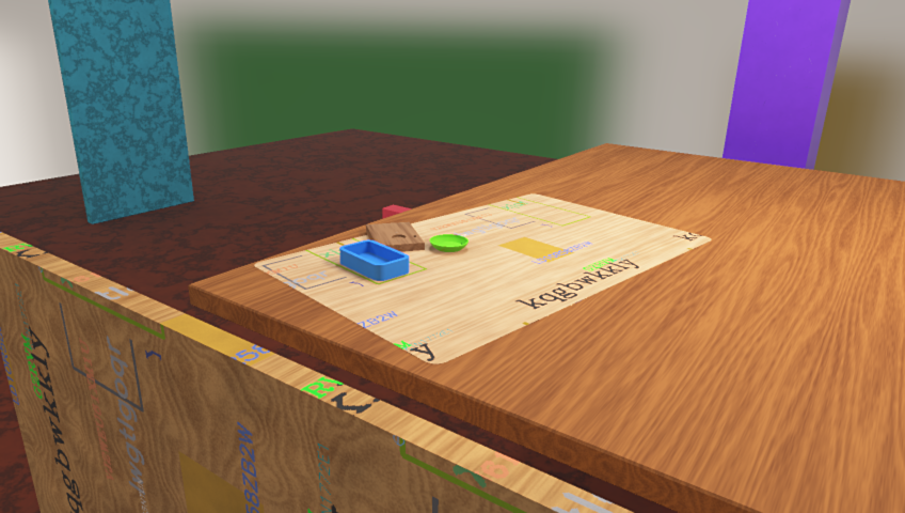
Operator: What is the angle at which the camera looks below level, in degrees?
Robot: 20 deg.
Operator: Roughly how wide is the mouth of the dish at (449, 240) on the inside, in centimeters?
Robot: 5 centimetres.
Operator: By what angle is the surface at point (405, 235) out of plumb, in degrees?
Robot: 86 deg.
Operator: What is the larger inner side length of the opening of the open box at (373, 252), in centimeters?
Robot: 9 centimetres.
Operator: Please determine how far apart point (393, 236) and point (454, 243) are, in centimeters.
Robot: 9 centimetres.
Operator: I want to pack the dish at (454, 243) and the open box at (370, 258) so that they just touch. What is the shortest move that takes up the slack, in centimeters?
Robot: 8 centimetres.
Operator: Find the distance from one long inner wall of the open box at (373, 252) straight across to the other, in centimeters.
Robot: 5 centimetres.
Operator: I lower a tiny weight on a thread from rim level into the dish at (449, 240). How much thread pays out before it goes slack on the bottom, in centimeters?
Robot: 1 centimetre.
